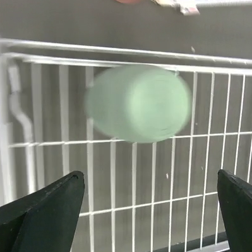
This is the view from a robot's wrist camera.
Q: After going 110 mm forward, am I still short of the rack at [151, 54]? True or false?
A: True.
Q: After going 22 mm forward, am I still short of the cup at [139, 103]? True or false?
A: True.
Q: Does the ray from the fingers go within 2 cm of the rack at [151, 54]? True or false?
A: False.
